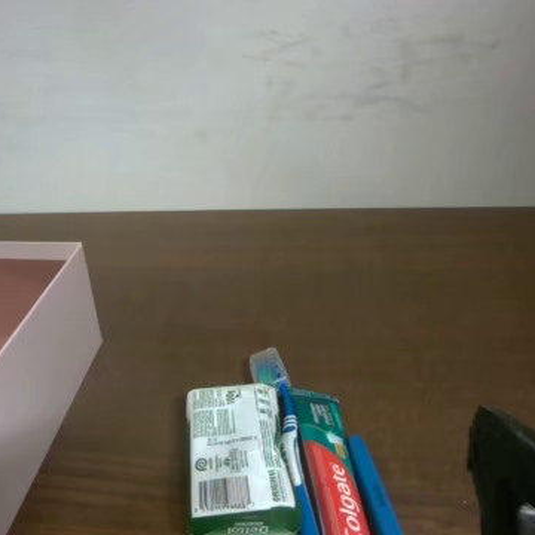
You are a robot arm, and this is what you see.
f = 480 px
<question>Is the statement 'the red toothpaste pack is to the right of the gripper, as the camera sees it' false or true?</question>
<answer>true</answer>
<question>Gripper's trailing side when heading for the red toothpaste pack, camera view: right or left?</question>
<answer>left</answer>
